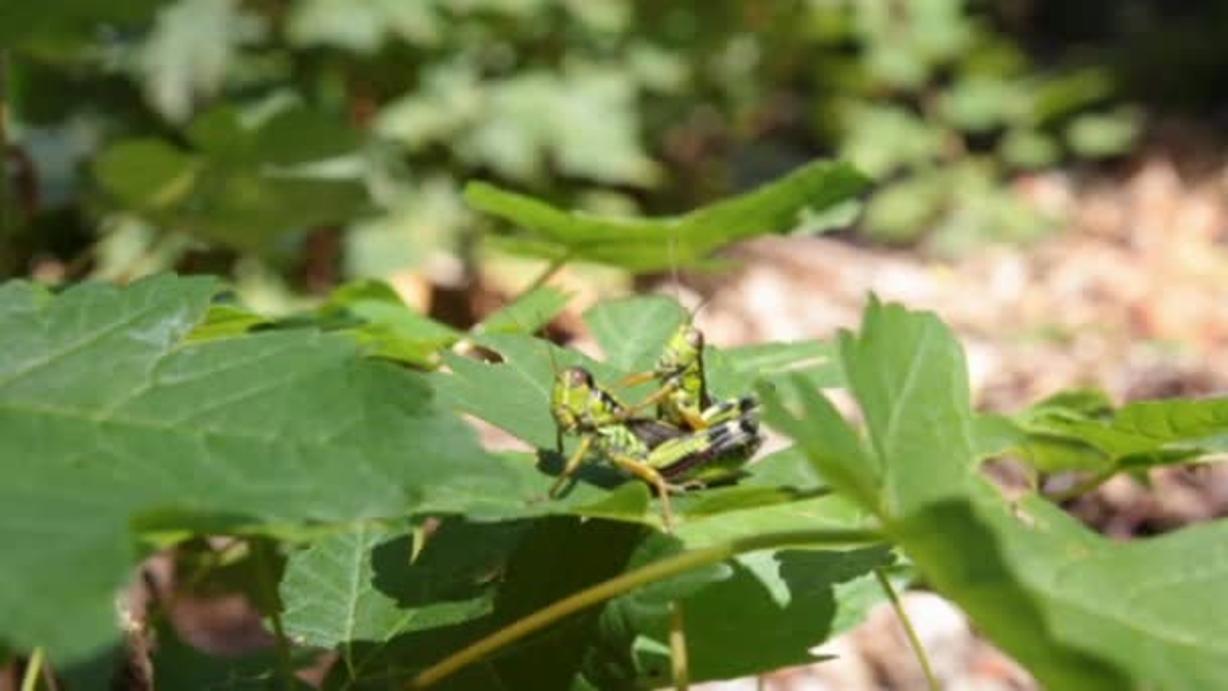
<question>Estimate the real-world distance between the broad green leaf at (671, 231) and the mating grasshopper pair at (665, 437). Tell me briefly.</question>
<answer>Best guess: 80 mm.</answer>
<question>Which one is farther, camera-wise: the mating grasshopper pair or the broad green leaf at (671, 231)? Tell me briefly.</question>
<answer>My answer is the broad green leaf.</answer>
